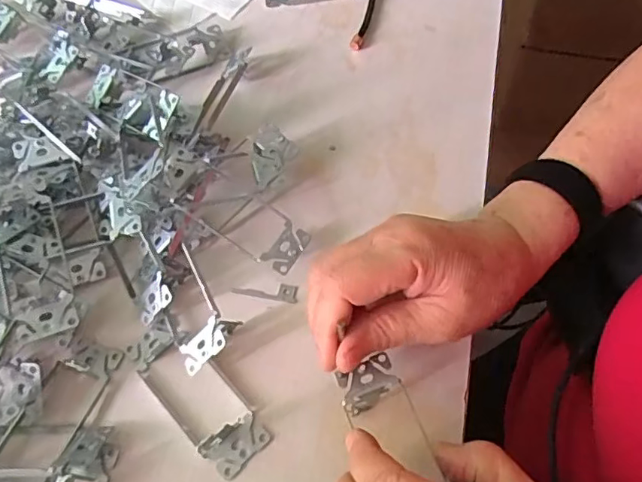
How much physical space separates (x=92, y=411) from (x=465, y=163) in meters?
0.297

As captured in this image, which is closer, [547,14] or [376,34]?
[376,34]

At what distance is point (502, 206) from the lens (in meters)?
0.327

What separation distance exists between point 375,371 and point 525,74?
0.725 meters

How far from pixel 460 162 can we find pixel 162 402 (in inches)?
10.26

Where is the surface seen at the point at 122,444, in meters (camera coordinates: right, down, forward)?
(-0.113, 0.117, 0.327)

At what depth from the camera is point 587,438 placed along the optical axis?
1.105ft

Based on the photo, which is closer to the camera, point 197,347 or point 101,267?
point 197,347

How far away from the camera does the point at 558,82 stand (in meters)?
0.863

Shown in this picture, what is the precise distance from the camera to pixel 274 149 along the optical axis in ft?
1.275

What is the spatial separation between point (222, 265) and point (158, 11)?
262 mm

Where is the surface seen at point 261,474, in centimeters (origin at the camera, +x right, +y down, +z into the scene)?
(-3.2, 13.0, 31.1)

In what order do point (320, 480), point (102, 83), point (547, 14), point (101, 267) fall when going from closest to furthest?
point (320, 480) → point (101, 267) → point (102, 83) → point (547, 14)

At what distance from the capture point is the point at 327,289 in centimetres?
28.0

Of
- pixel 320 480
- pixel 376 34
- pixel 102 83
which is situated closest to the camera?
pixel 320 480

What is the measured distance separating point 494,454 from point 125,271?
258mm

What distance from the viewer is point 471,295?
0.939ft

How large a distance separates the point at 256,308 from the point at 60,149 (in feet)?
0.560

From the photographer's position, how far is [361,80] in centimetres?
44.3

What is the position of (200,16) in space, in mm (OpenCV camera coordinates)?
(-107, -202, 489)

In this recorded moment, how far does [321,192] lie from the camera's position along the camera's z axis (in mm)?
398

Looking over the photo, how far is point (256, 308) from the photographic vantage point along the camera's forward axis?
1.181ft

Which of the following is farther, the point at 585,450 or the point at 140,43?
the point at 140,43
